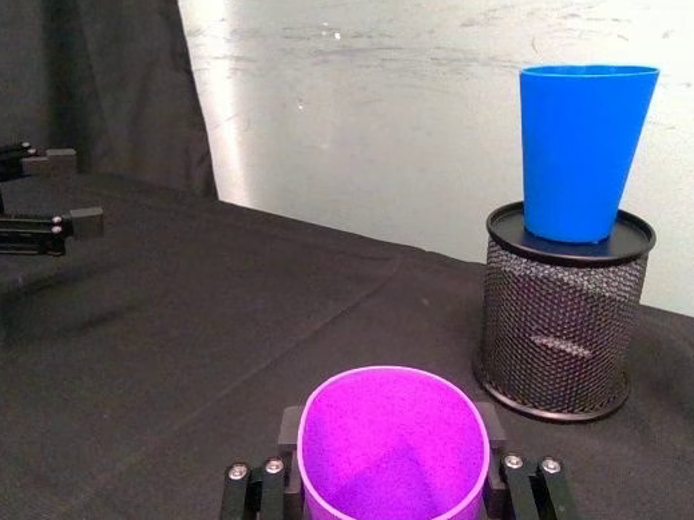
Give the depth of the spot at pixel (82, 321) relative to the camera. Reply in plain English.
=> Approximately 396 millimetres.
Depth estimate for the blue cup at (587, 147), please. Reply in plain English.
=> It's about 239 millimetres away.
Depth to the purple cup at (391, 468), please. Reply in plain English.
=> It's roughly 171 millimetres from the lens.
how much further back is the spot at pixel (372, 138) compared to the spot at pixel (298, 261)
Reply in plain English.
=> 356 millimetres.
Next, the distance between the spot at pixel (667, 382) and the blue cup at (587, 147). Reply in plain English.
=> 158 millimetres or so.
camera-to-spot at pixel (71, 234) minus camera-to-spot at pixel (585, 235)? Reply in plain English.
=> It's 64 millimetres farther away.
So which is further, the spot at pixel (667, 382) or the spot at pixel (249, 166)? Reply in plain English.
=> The spot at pixel (249, 166).
